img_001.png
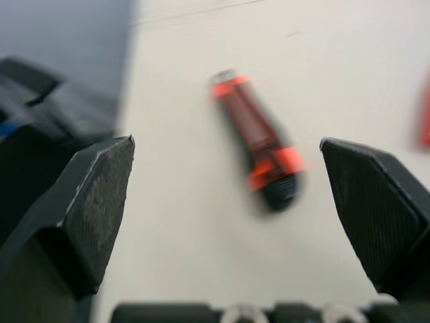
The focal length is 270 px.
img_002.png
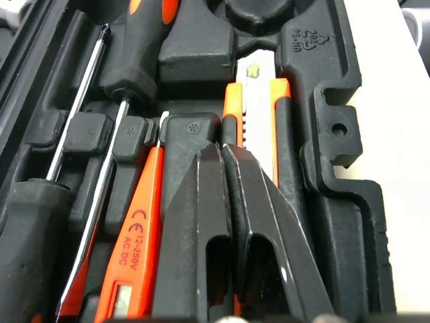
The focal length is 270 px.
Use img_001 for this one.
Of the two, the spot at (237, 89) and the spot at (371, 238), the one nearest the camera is the spot at (371, 238).
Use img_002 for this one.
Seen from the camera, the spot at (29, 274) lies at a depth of nine centimetres.
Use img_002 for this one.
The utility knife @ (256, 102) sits twelve centimetres from the camera.
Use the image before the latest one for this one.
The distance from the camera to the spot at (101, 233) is seven centimetres.
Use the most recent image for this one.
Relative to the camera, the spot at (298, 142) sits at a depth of eleven centimetres.
